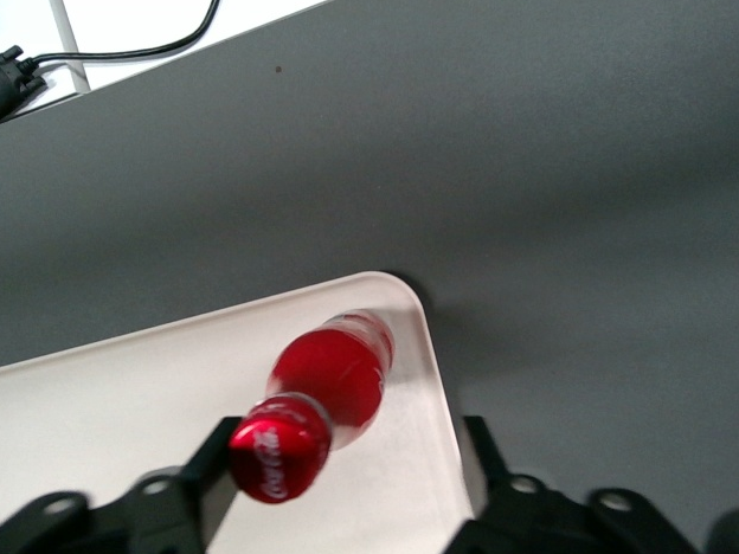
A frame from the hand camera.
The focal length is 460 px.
Q: camera to the point at <57, 30> distance pls
In cm, please. Roughly is fine. Use a full sentence.
A: The point at <57, 30> is at a depth of 33 centimetres.
Q: For this image, determine the depth of the point at <303, 126>. In cm, please. Roughly is fine. Use a full sentence.
A: The distance between the lens and the point at <303, 126> is 31 centimetres.
Q: Need depth of the point at <265, 456> from the camera. In cm, please. Roughly is fine. Use a full sentence.
A: The scene depth at the point at <265, 456> is 12 centimetres.
Q: How far into the scene is the point at <721, 452>, counting from the camera (cm)? Roughly is fine. Use a full sentence.
A: The range from the camera to the point at <721, 452> is 28 centimetres.
